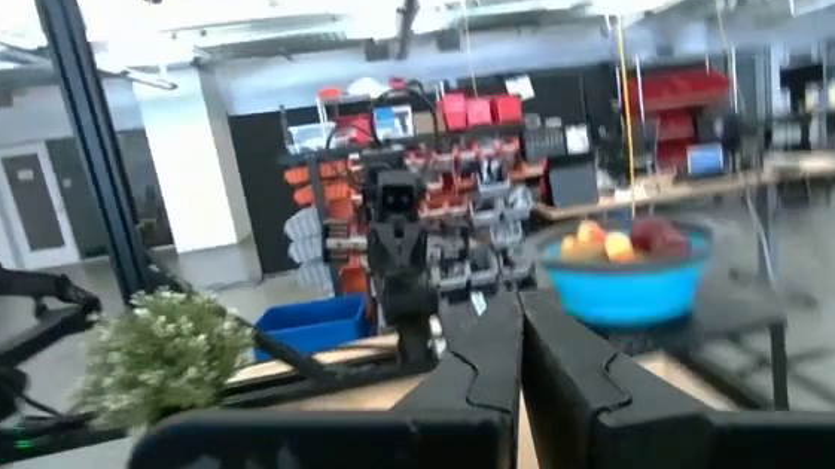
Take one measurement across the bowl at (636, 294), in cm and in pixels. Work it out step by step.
Real size ≈ 15.2 cm
Edges: (550, 275), (703, 273)
Apparent size = √((703 − 550)² + (275 − 273)²) = 153 px
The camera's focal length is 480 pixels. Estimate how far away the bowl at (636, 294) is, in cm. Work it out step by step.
Distance = focal length × real size / apparent size = 480 × 15.2 / 153 = 47.7 cm
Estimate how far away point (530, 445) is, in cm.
53.7
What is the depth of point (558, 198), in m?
2.411
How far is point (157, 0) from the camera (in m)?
4.009
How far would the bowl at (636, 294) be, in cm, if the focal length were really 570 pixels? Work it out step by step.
Distance = focal length × real size / apparent size = 570 × 15.2 / 153 = 56.6 cm
